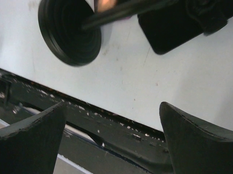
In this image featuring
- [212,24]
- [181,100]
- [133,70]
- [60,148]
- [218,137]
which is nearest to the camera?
[218,137]

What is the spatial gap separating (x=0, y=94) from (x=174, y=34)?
1.408ft

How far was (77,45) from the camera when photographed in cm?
22.4

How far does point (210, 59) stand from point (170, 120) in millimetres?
149

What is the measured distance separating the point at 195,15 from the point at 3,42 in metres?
0.433

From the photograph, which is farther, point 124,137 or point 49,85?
point 49,85

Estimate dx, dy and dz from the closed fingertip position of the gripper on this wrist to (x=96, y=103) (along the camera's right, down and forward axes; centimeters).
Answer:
(-3.5, 1.3, 14.8)

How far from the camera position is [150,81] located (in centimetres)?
25.6

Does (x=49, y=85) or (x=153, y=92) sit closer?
(x=153, y=92)

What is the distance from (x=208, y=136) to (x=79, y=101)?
10.72 inches

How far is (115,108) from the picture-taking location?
0.927 ft

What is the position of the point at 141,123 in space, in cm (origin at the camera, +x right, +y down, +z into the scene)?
(4.3, 6.3, 27.0)

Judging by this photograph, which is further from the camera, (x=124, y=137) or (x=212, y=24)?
(x=124, y=137)

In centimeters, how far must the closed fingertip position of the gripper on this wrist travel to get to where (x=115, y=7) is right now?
12.5

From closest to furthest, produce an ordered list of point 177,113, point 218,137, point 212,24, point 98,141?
1. point 218,137
2. point 177,113
3. point 212,24
4. point 98,141

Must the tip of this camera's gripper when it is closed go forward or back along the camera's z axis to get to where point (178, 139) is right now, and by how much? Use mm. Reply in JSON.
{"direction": "back", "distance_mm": 39}

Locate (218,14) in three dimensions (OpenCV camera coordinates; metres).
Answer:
(0.125, -0.090, 0.193)

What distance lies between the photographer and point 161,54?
0.785ft

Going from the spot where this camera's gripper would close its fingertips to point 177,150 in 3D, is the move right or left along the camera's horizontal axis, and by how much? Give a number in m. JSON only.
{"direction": "right", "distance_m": 0.047}

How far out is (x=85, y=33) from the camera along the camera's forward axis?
0.233m

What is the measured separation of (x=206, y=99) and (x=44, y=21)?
0.797 ft

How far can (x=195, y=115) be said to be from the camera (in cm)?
23.4

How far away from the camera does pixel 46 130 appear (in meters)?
0.107

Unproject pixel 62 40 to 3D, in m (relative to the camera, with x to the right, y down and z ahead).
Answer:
(-0.071, -0.062, 0.204)

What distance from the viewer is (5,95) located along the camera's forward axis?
0.385 m

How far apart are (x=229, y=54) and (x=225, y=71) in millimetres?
23

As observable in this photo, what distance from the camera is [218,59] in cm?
21.8
